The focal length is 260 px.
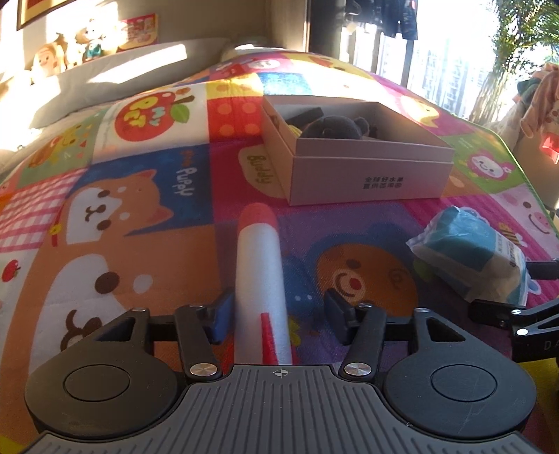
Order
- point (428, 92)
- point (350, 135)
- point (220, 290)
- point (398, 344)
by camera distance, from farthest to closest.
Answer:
point (428, 92), point (350, 135), point (220, 290), point (398, 344)

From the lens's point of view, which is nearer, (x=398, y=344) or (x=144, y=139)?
(x=398, y=344)

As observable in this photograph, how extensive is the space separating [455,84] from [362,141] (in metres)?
2.706

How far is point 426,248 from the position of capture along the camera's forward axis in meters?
0.170

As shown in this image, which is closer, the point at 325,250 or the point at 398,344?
the point at 398,344

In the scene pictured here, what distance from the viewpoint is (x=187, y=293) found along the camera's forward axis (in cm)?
16.8

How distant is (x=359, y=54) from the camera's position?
3.067 meters

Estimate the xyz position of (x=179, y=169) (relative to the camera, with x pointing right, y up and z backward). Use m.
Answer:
(-0.125, 0.075, -0.301)

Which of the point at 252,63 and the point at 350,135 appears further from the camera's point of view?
the point at 252,63

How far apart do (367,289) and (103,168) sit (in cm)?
36.6

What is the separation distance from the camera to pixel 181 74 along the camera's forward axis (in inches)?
42.88

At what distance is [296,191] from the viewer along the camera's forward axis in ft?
0.778

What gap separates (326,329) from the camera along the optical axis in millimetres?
154

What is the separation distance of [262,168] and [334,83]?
0.314 meters

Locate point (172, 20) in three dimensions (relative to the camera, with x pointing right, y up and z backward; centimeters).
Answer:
(-61.3, 119.2, -102.6)

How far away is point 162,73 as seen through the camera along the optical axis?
1055 millimetres

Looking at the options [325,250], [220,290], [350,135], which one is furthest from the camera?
[350,135]

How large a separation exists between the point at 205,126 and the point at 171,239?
240 mm

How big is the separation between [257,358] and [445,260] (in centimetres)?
14.9

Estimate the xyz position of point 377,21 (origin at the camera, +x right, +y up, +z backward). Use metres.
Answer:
(0.698, 1.505, -1.329)

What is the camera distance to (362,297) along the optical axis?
0.567 feet

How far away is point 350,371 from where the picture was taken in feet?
0.200

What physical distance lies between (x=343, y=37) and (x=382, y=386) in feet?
5.290
